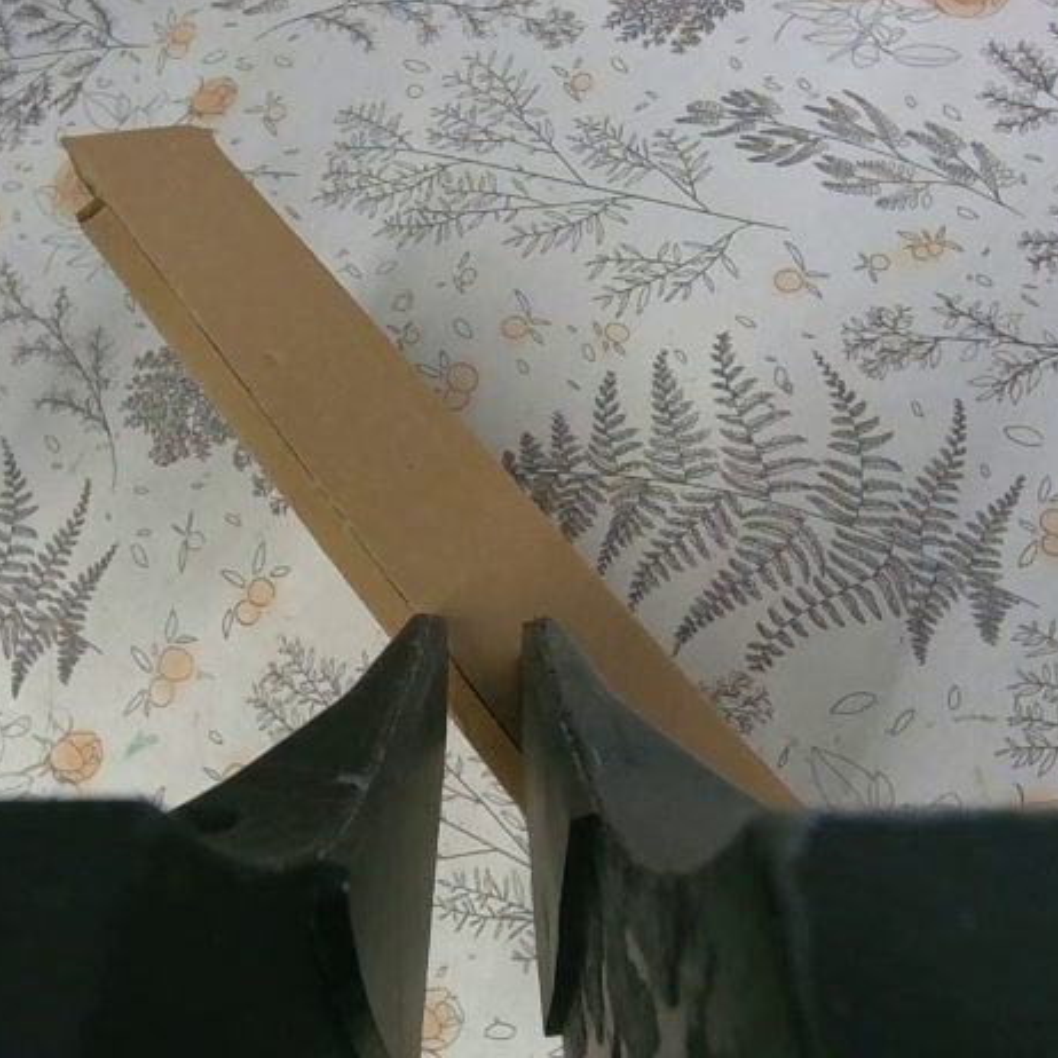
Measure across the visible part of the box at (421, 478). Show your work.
Real span ≈ 3.2 cm
Edge pixels: (331, 558), (471, 435)
Apparent span = sqrt((471 - 331)^2 + (558 - 435)^2) = 186 px
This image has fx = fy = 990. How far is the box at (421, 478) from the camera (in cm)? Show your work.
Distance from the camera = focal length * real span / apparent span = 990 * 3.2 / 186 = 17.0 cm
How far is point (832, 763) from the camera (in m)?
0.27
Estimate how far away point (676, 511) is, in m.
0.30
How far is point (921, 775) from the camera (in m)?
0.26
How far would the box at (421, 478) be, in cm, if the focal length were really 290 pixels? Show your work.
Distance from the camera = focal length * real span / apparent span = 290 * 3.2 / 186 = 5.0 cm
